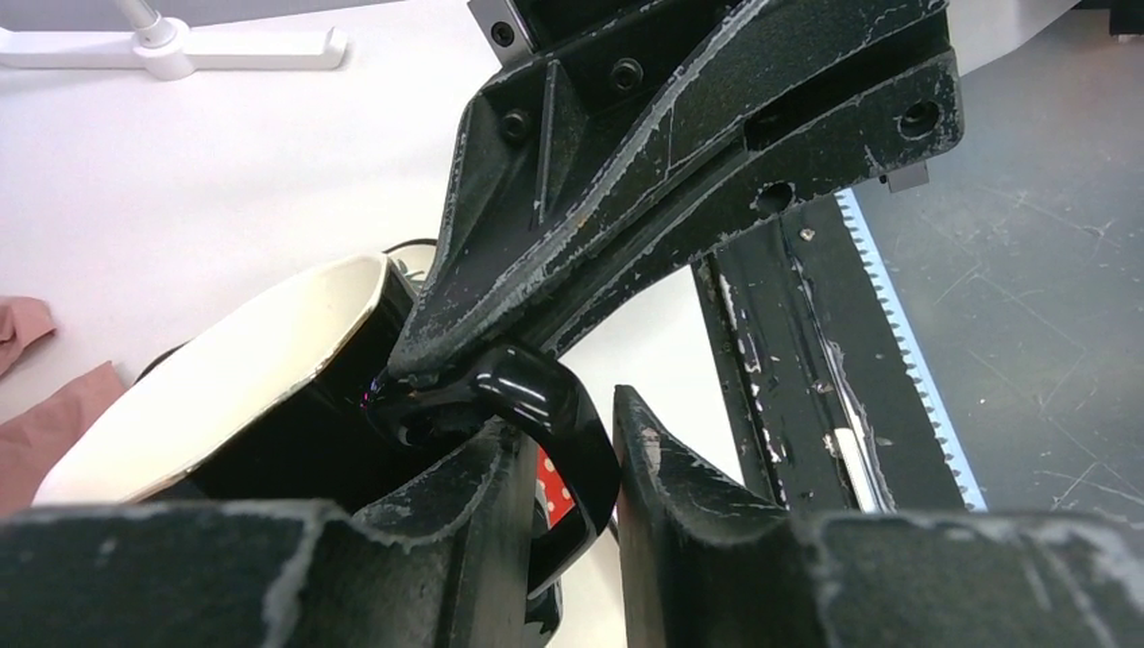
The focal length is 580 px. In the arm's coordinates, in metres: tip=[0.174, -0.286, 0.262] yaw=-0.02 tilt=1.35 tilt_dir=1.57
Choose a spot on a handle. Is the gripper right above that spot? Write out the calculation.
Handle: at (518, 384)
Going straight down, the gripper lands at: (573, 398)
Error right in the picture ≈ -0.006 m
Error up in the picture ≈ -0.014 m (measured parallel to the ground, though from here the point appears above the landing spot)
Picture right, in the arm's axes = (cos(yaw), sin(yaw)) = (cos(-0.02), sin(-0.02)) = (1.000, -0.020)
Picture up, in the arm's axes = (-sin(yaw), cos(yaw)) = (0.020, 1.000)
Move = error right × picture right + error up × picture up = -0.006 × (1.000, -0.020) + (-0.014) × (0.020, 1.000) = (-0.006, -0.014) m
Goal = tip + move = (0.174, -0.286) + (-0.006, -0.014) = (0.168, -0.300) m
Distance to move = √((-0.006)² + (-0.014)²) = 0.015 m
Lined up (within 0.02 m)? 0.015 < 0.02, so yes
